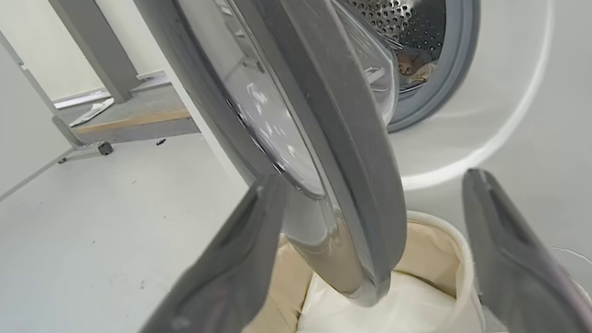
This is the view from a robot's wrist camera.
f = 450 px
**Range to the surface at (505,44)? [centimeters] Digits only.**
40.0

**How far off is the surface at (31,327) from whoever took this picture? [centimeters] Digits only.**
120.6

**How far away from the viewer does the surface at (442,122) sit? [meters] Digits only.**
0.502

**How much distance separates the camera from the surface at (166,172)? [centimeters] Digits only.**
169.3

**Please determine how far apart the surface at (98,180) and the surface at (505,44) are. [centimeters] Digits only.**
182.8

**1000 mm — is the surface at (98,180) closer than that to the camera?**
no

